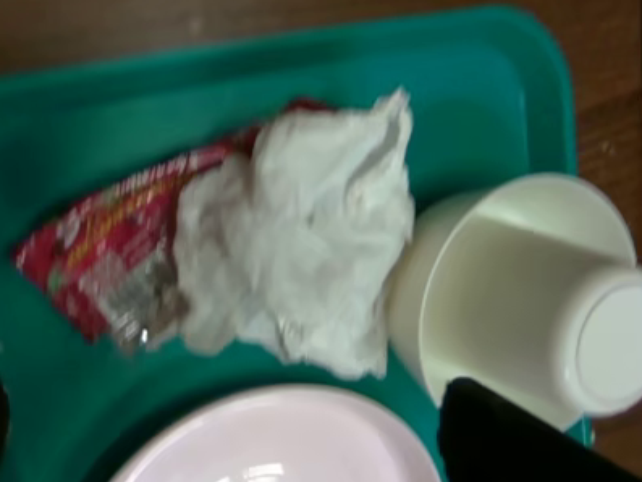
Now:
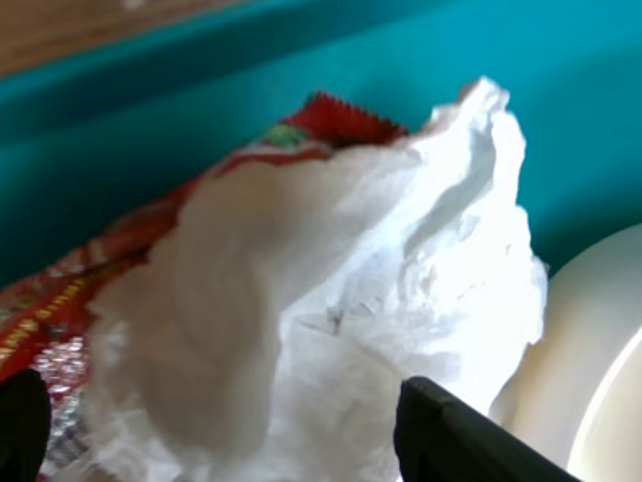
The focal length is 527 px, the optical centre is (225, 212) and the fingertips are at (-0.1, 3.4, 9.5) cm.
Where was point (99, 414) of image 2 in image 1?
[185, 254]
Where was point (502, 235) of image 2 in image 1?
[396, 178]
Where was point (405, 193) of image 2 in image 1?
[358, 142]
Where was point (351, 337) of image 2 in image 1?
[317, 230]
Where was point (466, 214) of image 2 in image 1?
[382, 162]
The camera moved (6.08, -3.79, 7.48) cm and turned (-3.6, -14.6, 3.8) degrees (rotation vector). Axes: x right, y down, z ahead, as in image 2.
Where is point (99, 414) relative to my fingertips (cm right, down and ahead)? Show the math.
Match in image 1: (185, 254)
Lens distortion: small
Corrected for the turn = (185, 254) rotated by (3.6, 14.6, -3.8) degrees = (322, 219)
Shift in x = 322 - 99 = 223 px
Pixels from centre = 322 - 225 = 97 px
Depth = (focal length * move right - pixels from centre * move ahead) / shift = (527 * 6.08 - 97 * 7.48) / 223 = (3204.16 - 725.56) / 223 = 2478.6 / 223 = 11.1 cm
Right of the camera = (x - centre x) * depth / focal length = (99 - 225) * 11.1 / 527 = -2.7 cm
Down from the camera = (y - centre y) * depth / focal length = (414 - 212) * 11.1 / 527 = 4.3 cm
Offset = (right, down, depth) - fingertips = (-2.7, 4.3, 11.1) - (-0.1, 3.4, 9.5) = (-2.6, 0.9, 1.6) cm
Between the fingers? maybe
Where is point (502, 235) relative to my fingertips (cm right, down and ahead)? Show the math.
Match in image 1: (396, 178)
Lens distortion: small
Corrected for the turn = (396, 178) rotated by (3.6, 14.6, -3.8) degrees = (559, 120)
Shift in y = 120 - 235 = -115 px
Pixels from centre = 120 - 212 = -92 px
Depth = (focal length * move down - pixels from centre * move ahead) / shift = (527 * (-3.79) - (-92) * 7.48) / (-115) = (-1997.33 - (-688.16)) / (-115) = -1309.17 / (-115) = 11.4 cm
Right of the camera = (x - centre x) * depth / focal length = (502 - 225) * 11.4 / 527 = 6.0 cm
Down from the camera = (y - centre y) * depth / focal length = (235 - 212) * 11.4 / 527 = 0.5 cm
Offset = (right, down, depth) - fingertips = (6.0, 0.5, 11.4) - (-0.1, 3.4, 9.5) = (6.1, -2.9, 1.9) cm
Between the fingers? no
